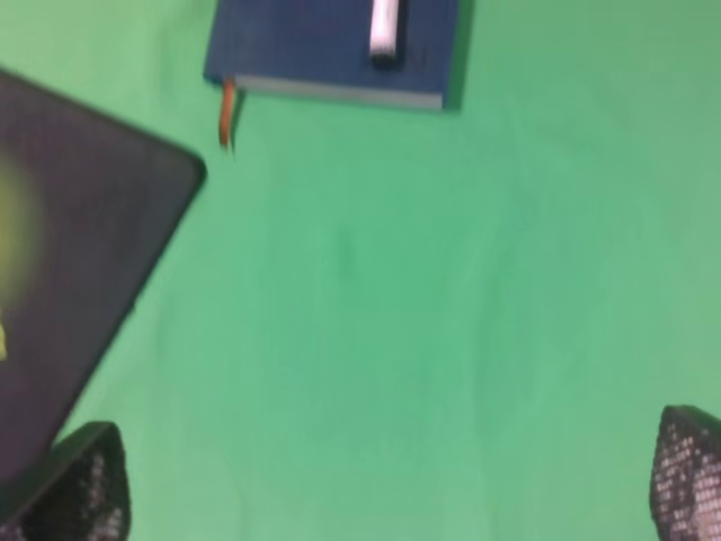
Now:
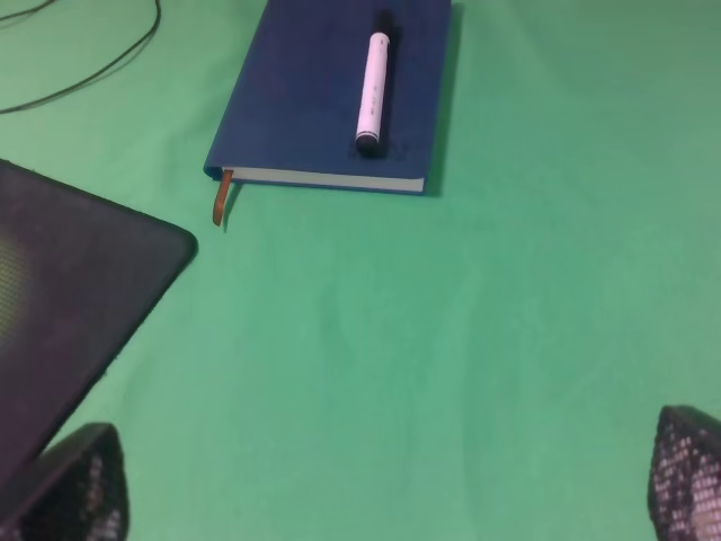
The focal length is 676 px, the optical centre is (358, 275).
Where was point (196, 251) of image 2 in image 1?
[205, 176]
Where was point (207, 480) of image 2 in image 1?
[242, 422]
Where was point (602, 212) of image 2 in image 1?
[630, 135]
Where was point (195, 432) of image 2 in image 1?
[226, 375]
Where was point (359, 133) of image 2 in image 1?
[374, 40]
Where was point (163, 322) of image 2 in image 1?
[182, 260]
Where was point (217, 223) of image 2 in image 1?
[224, 143]
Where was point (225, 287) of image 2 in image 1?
[240, 222]
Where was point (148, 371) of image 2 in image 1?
[174, 312]
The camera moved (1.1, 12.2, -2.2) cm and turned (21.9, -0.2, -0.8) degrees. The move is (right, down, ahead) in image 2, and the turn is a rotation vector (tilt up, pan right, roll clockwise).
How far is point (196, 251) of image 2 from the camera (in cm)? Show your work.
In image 1: (205, 176)
Lens distortion: small
With the camera's turn undone = (205, 176) rotated by (-21.9, 0.2, 0.8) degrees = (204, 436)
Disparity in y = 436 − 251 = 185 px
Pixels from centre = 436 − 275 = 161 px
Depth = (focal length × move down − pixels from centre × move ahead) / disparity = (676 × 12.2 − 161 × (-2.2)) / 185 = (8247.2 − (-354.2)) / 185 = 8601.4 / 185 = 46.5 cm
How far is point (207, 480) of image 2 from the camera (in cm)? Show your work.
In image 1: (242, 422)
Lens distortion: small
With the camera's turn undone = (242, 422) rotated by (-21.9, 0.2, 0.8) degrees = (219, 732)
Disparity in y = 732 − 480 = 252 px
Pixels from centre = 732 − 275 = 457 px
Depth = (focal length × move down − pixels from centre × move ahead) / disparity = (676 × 12.2 − 457 × (-2.2)) / 252 = (8247.2 − (-1005.4)) / 252 = 9252.6 / 252 = 36.7 cm
